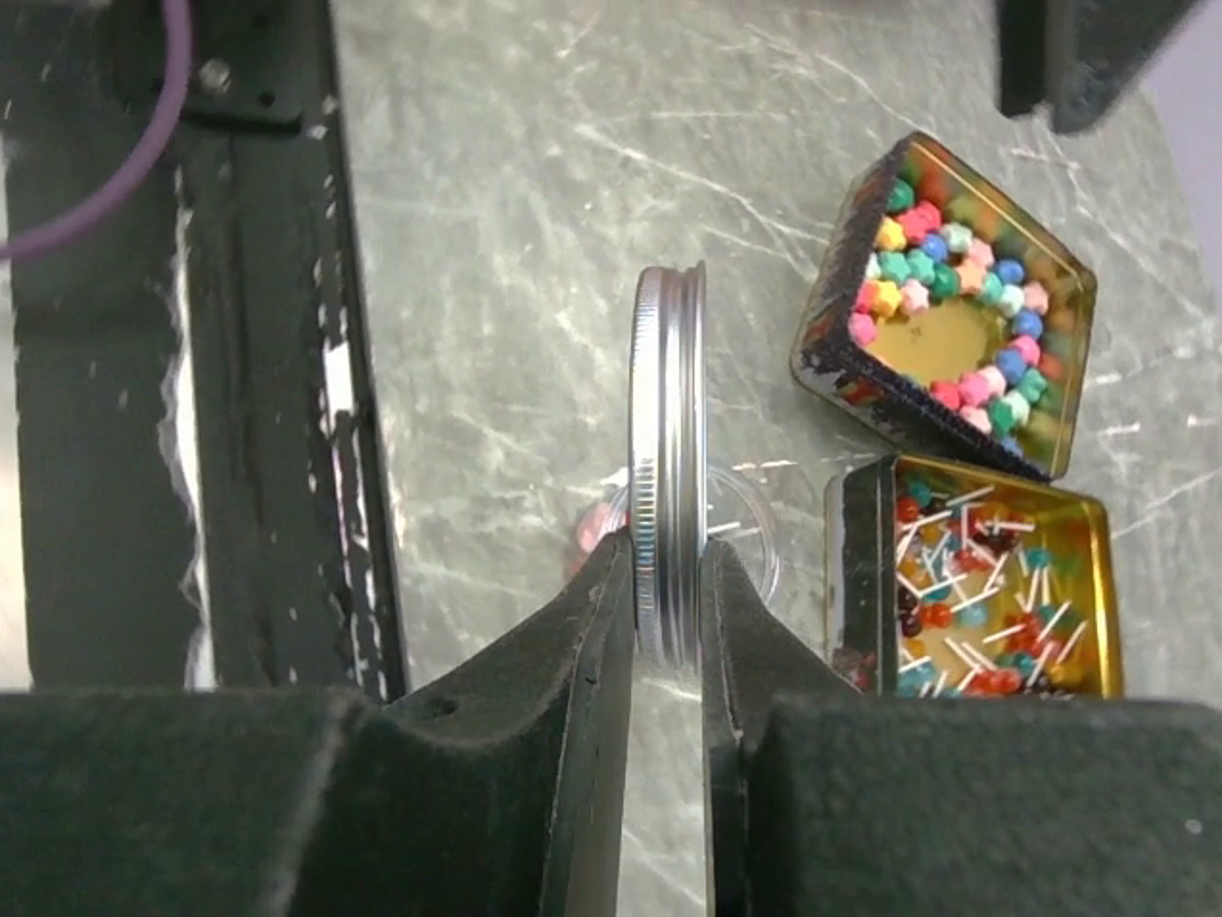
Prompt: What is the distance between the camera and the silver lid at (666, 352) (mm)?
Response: The camera is 141 mm from the silver lid at (666, 352).

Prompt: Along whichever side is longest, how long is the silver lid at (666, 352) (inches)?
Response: 3 in, roughly.

